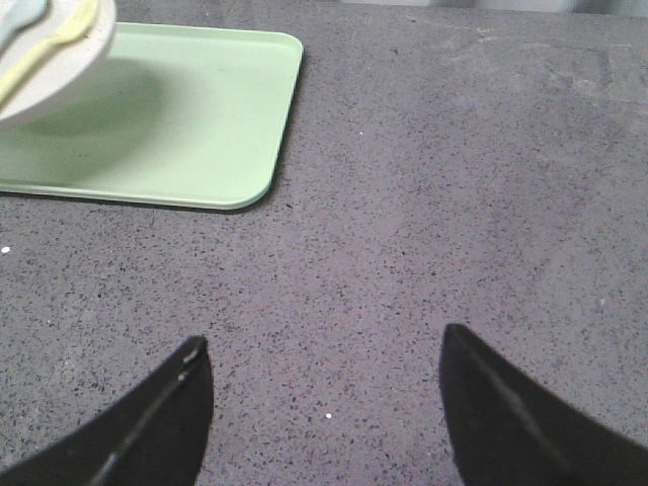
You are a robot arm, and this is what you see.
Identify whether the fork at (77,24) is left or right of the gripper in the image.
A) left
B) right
A
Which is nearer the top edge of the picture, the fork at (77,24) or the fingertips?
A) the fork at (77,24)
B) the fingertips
A
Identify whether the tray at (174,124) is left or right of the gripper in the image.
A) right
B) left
B
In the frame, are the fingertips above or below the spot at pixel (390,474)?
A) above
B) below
A
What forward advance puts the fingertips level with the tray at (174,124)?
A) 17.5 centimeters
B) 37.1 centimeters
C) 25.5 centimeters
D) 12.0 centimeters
B
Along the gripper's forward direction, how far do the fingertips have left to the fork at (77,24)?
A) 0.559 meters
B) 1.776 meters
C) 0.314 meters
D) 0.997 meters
C
